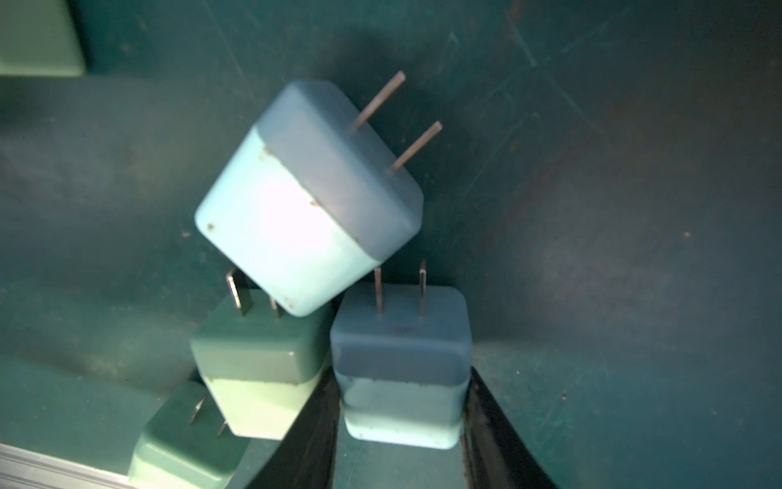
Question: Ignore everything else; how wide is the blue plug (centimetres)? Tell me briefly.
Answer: I'd say 4.0 cm.

